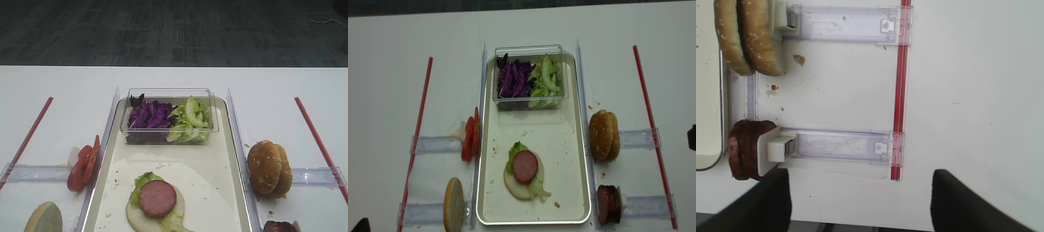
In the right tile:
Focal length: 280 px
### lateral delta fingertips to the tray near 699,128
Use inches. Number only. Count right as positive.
-7.2

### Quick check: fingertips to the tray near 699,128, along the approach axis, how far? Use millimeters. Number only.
195

